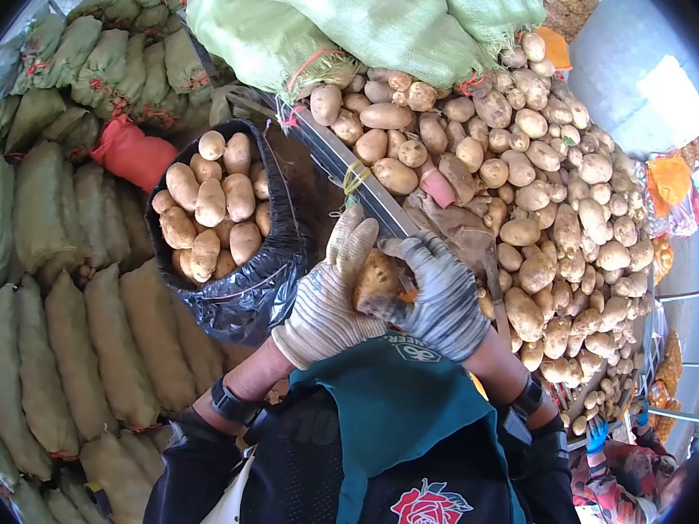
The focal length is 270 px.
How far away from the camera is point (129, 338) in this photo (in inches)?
31.47

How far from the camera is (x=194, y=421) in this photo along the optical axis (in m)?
0.23

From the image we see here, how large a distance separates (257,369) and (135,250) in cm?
132.1

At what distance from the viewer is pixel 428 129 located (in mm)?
468

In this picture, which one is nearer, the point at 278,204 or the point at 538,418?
the point at 538,418

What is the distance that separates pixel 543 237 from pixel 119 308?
1482mm

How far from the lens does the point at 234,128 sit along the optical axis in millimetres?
583

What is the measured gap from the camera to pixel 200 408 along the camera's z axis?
0.25 meters

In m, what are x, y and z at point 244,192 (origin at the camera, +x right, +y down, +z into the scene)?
(-0.239, -0.160, 0.564)

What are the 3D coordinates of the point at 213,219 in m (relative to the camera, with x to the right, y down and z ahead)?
(-0.297, -0.095, 0.528)

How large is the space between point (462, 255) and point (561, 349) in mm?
323

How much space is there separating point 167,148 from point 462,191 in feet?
4.61

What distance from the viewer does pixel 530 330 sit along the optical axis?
0.40 meters

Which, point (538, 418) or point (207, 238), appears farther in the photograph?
point (207, 238)

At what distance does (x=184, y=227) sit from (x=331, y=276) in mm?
466

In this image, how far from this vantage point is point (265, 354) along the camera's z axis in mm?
267

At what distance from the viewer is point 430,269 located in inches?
9.38

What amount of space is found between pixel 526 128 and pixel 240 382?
0.65m

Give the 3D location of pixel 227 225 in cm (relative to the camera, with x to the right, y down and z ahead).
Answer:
(-28.7, -8.8, 58.5)

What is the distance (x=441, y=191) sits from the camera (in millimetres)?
453
